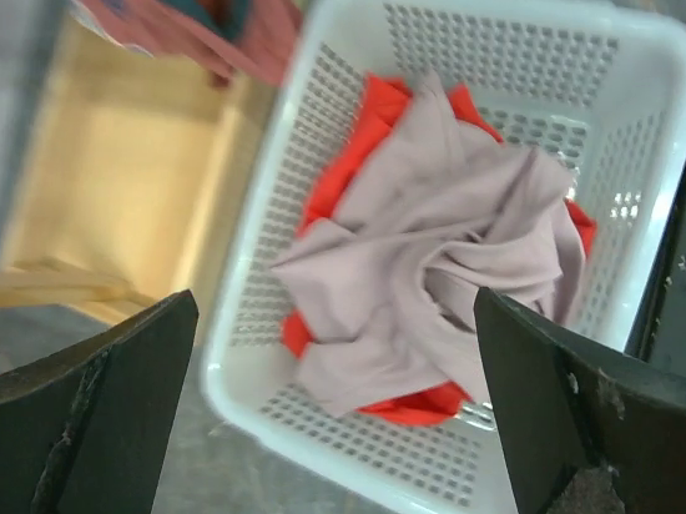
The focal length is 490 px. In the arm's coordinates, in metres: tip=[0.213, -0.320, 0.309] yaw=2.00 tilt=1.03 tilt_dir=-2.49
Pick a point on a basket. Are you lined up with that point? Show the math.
Basket: pixel (589, 80)
Where the gripper would land if it went straight down: (425, 296)
Gap right in the picture ≈ 0.109 m
Gap up in the picture ≈ 0.156 m
Picture right, in the arm's axes = (cos(yaw), sin(yaw)) = (cos(2.00), sin(2.00)) = (-0.416, 0.909)
Picture up, in the arm's axes = (-sin(yaw), cos(yaw)) = (-0.909, -0.416)
Move = gap right × picture right + gap up × picture up = 0.109 × (-0.416, 0.909) + 0.156 × (-0.909, -0.416) = (-0.187, 0.034) m
Goal = tip + move = (0.213, -0.320) + (-0.187, 0.034) = (0.026, -0.286) m
Length of the move = √((-0.187)² + 0.034²) = 0.190 m
Lined up (within 0.02 m)? 0.190 ≥ 0.02, so no
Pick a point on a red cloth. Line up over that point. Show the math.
Red cloth: pixel (387, 99)
Where the gripper would land if it went straight down: (425, 296)
Gap right in the picture ≈ -0.041 m
Gap up in the picture ≈ 0.158 m
Picture right, in the arm's axes = (cos(yaw), sin(yaw)) = (cos(2.00), sin(2.00)) = (-0.416, 0.909)
Picture up, in the arm's axes = (-sin(yaw), cos(yaw)) = (-0.909, -0.416)
Move = gap right × picture right + gap up × picture up = -0.041 × (-0.416, 0.909) + 0.158 × (-0.909, -0.416) = (-0.127, -0.103) m
Goal = tip + move = (0.213, -0.320) + (-0.127, -0.103) = (0.086, -0.423) m
Length of the move = √((-0.127)² + (-0.103)²) = 0.164 m
Lined up before moving (within 0.02 m)? 0.164 ≥ 0.02, so no
